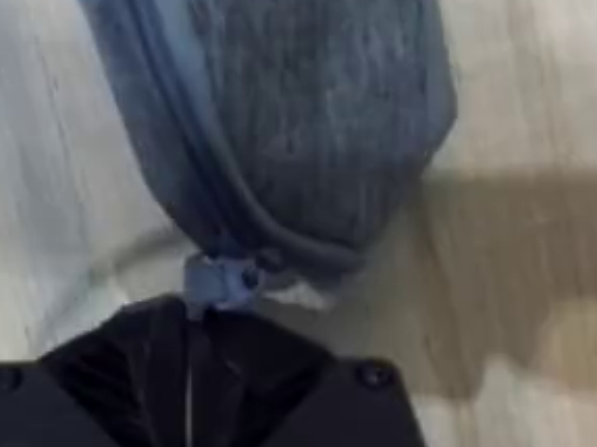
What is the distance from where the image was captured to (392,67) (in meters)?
0.20

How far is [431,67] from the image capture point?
206 mm

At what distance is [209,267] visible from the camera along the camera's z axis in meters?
0.18

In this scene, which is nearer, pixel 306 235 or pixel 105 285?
pixel 306 235

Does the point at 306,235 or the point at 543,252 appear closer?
the point at 306,235

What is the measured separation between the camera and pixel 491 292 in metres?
0.22

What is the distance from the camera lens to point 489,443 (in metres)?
0.23

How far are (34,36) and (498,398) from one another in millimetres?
173

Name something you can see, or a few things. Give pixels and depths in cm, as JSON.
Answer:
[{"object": "bag", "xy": [269, 48], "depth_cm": 17.3}]

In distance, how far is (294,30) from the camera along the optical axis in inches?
6.96

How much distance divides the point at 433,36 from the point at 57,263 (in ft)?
0.42

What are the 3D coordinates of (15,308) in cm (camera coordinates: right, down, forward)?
(-9.2, 2.8, 23.8)

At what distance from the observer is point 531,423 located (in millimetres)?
225

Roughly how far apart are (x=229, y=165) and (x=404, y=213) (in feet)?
0.23

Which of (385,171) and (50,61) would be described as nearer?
(385,171)

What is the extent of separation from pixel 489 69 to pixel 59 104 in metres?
0.12

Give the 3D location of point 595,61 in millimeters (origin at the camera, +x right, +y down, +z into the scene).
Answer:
(75, -41, 211)

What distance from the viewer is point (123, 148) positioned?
227mm
